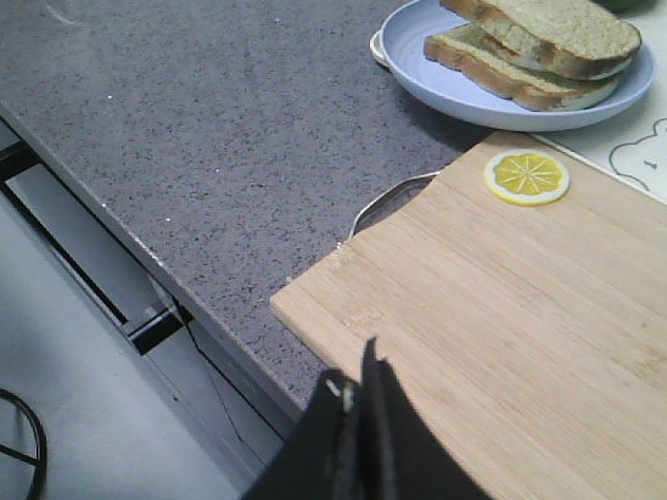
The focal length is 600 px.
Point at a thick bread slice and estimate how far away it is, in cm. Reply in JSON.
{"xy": [460, 49], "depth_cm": 50.1}
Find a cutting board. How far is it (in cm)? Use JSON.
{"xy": [560, 336], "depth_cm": 33.9}
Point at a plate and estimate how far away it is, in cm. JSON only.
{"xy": [463, 104], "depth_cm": 43.5}
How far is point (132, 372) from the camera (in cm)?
137.6
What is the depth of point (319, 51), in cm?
58.7
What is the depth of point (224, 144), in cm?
50.0
